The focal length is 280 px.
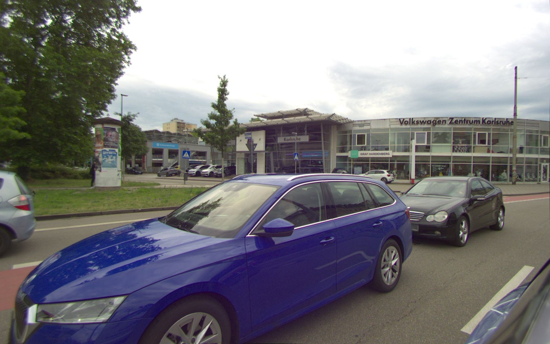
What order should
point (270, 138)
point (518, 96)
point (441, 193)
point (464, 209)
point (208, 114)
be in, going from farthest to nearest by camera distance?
point (270, 138) → point (518, 96) → point (208, 114) → point (441, 193) → point (464, 209)

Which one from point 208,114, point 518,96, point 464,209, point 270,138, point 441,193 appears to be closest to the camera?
point 464,209

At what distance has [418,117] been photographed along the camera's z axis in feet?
106

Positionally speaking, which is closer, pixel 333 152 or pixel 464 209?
pixel 464 209

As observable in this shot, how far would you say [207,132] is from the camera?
17306mm

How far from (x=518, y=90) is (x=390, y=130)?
13.5m

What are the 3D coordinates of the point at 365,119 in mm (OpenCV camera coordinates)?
(11477, -5805, 34539)

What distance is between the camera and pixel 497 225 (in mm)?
7415

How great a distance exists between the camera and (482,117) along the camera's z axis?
31.5 metres

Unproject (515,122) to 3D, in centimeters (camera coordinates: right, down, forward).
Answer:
(2642, -478, 3073)

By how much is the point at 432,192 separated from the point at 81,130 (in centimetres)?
2643

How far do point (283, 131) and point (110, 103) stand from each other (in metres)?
27.0

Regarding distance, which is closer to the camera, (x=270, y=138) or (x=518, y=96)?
(x=518, y=96)

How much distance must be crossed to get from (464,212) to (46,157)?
27445 mm

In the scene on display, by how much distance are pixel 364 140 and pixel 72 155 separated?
32.9m

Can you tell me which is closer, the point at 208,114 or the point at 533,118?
the point at 208,114

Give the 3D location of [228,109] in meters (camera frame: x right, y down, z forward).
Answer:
(-2.60, -3.43, 17.09)

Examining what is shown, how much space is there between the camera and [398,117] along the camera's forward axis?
32961 mm

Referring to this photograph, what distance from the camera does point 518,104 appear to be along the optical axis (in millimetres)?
30658

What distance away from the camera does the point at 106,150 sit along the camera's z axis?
54.8 ft

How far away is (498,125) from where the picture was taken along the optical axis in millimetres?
31668

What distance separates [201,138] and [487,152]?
105ft

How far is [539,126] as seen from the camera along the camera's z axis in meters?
32.5
